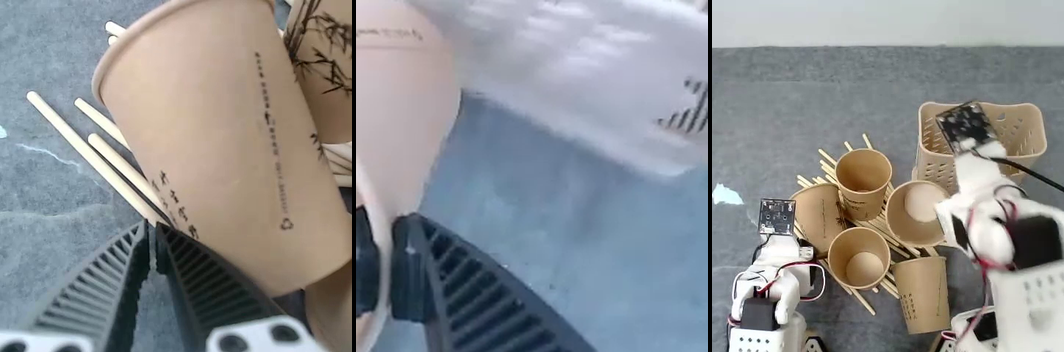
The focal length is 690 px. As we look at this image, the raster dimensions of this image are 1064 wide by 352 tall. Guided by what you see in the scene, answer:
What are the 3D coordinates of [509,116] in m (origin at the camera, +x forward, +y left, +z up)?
(0.293, 0.010, 0.025)

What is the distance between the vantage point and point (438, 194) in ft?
0.940

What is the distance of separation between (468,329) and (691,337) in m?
0.224

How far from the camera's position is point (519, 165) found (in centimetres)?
29.4

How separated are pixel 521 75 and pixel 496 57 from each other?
0.014m

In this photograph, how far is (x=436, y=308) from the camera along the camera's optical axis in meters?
0.106

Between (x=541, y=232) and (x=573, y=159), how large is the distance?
0.034 meters

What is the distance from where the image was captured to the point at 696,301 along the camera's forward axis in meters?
0.308

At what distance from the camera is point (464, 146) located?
0.949ft

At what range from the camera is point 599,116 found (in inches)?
10.00

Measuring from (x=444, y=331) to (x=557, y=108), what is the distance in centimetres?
17.4

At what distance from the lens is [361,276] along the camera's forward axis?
0.117 m

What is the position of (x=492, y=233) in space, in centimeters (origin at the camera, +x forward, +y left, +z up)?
(29.1, 1.7, -2.4)

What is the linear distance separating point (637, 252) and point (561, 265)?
33 millimetres

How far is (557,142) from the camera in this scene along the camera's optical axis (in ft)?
0.973

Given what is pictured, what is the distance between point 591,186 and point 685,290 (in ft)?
0.193

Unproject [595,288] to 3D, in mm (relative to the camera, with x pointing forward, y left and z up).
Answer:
(299, -26, -47)

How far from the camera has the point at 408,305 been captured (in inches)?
4.74
